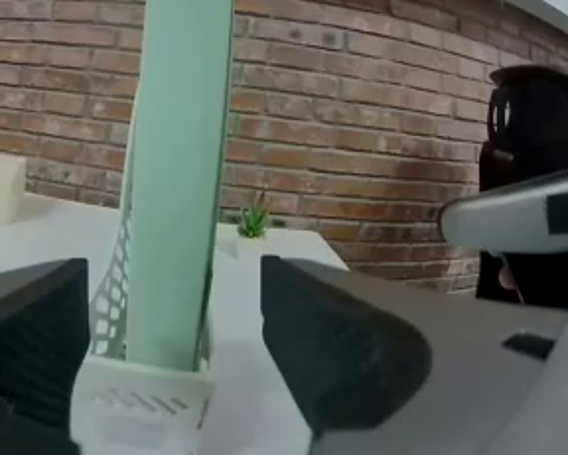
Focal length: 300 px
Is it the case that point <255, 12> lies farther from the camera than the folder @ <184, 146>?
Yes
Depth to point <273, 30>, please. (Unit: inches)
23.0in
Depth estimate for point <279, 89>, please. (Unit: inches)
25.3in
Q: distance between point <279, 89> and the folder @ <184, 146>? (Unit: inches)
23.6in
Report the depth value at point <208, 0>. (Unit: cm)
8.9cm
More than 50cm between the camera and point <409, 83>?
Yes
